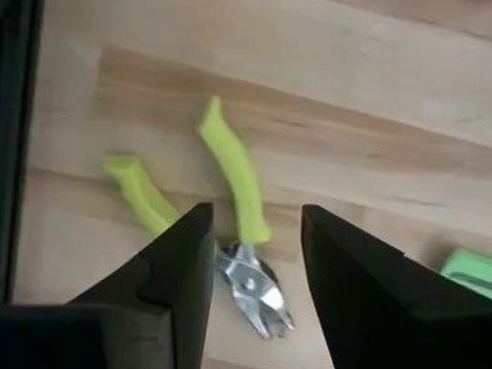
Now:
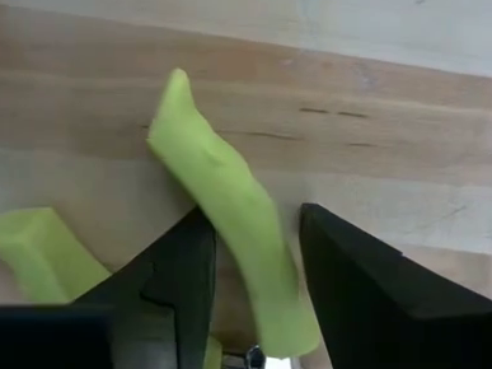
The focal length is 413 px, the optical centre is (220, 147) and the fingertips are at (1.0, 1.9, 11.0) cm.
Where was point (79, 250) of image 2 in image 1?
[148, 181]
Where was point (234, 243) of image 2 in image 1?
[234, 187]
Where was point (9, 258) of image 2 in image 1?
[120, 181]
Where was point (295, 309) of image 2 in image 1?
[260, 221]
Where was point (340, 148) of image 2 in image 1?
[289, 140]
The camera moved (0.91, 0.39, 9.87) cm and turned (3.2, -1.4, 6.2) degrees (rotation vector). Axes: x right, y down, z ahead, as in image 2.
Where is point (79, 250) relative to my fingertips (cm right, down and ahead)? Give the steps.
Match in image 1: (148, 181)
Lens distortion: small
With the camera's turn undone = (148, 181) rotated by (-3.2, 1.4, -6.2) degrees = (163, 211)
Parallax in x = 163 − 79 = 84 px
Pixels from centre = 163 − 220 = -57 px
Depth = (focal length × move right − pixels from centre × move ahead) ÷ parallax = (413 × 0.91 − (-57) × 9.87) ÷ 84 = (375.83 − (-562.59)) ÷ 84 = 938.42 ÷ 84 = 11.2 cm
Right of the camera = (x − centre x) × depth ÷ focal length = (79 − 220) × 11.2 ÷ 413 = -3.8 cm
Down from the camera = (y − centre y) × depth ÷ focal length = (250 − 147) × 11.2 ÷ 413 = 2.8 cm
Offset = (right, down, depth) − fingertips = (-3.8, 2.8, 11.2) − (1.0, 1.9, 11.0) = (-4.8, 0.9, 0.2) cm
Between the fingers? maybe
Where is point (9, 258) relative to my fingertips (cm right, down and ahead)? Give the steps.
Match in image 1: (120, 181)
Lens distortion: small
With the camera's turn undone = (120, 181) rotated by (-3.2, 1.4, -6.2) degrees = (135, 214)
Parallax in x = 135 − 9 = 126 px
Pixels from centre = 135 − 220 = -85 px
Depth = (focal length × move right − pixels from centre × move ahead) ÷ parallax = (413 × 0.91 − (-85) × 9.87) ÷ 126 = (375.83 − (-838.95)) ÷ 126 = 1214.78 ÷ 126 = 9.6 cm
Right of the camera = (x − centre x) × depth ÷ focal length = (9 − 220) × 9.6 ÷ 413 = -4.9 cm
Down from the camera = (y − centre y) × depth ÷ focal length = (258 − 147) × 9.6 ÷ 413 = 2.6 cm
Offset = (right, down, depth) − fingertips = (-4.9, 2.6, 9.6) − (1.0, 1.9, 11.0) = (-5.9, 0.7, -1.4) cm
Between the fingers? no
